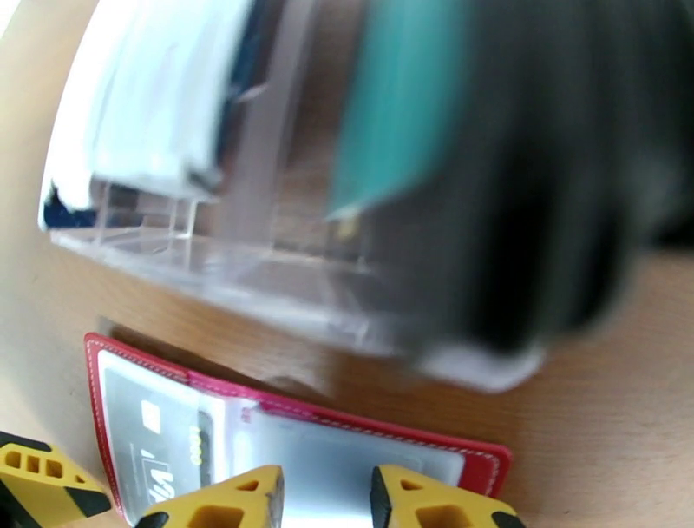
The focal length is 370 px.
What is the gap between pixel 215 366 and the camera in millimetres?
111

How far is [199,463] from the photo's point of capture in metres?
0.113

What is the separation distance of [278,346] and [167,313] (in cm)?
4.3

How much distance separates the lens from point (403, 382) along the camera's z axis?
0.308 feet

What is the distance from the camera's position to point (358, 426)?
0.320 feet

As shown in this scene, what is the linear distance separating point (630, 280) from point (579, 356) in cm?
2.5

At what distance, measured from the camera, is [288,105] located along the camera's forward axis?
0.095 meters

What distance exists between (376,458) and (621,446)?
80mm

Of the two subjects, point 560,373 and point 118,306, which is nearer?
point 560,373

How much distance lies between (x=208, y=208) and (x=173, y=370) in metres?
0.056

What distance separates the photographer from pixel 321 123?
9.2cm

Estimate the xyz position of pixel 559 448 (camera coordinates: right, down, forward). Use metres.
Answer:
(0.063, 0.047, 0.084)

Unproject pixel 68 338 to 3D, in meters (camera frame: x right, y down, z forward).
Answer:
(-0.134, 0.025, 0.136)

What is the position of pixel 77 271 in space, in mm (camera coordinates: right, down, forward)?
(-119, -7, 129)

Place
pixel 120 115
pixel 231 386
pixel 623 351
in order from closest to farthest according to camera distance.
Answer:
1. pixel 120 115
2. pixel 623 351
3. pixel 231 386

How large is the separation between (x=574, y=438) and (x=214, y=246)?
0.123 metres

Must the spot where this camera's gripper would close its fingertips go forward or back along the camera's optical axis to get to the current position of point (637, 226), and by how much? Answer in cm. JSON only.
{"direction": "back", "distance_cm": 2.2}

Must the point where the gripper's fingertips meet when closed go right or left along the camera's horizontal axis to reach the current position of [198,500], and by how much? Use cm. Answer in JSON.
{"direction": "left", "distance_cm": 3.4}

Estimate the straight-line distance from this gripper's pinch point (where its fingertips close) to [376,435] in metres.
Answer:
0.012

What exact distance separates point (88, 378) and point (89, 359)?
0.041 ft

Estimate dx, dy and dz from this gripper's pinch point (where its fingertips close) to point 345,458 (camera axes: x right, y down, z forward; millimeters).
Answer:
(-2, 1, 8)

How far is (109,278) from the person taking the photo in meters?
0.122

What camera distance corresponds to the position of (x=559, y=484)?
0.084 metres

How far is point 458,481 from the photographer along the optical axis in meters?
0.089

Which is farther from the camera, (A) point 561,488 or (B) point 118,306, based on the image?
(B) point 118,306

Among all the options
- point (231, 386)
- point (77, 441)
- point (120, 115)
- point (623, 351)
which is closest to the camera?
point (120, 115)

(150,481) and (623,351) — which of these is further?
(150,481)
